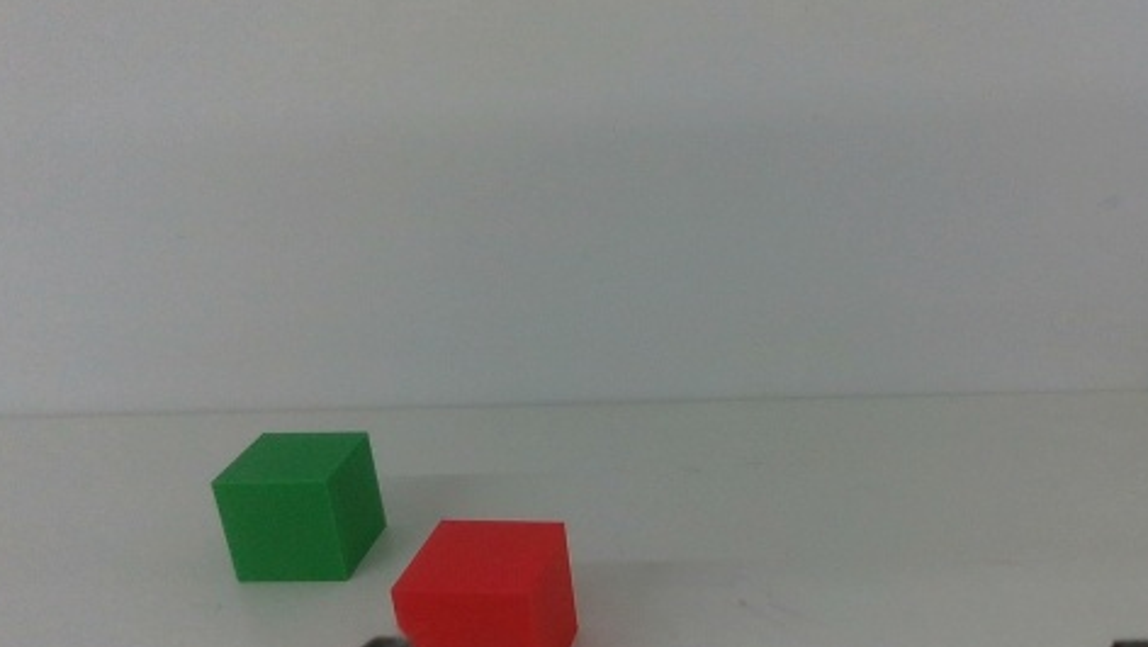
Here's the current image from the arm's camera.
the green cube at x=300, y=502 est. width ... 0.071 meters
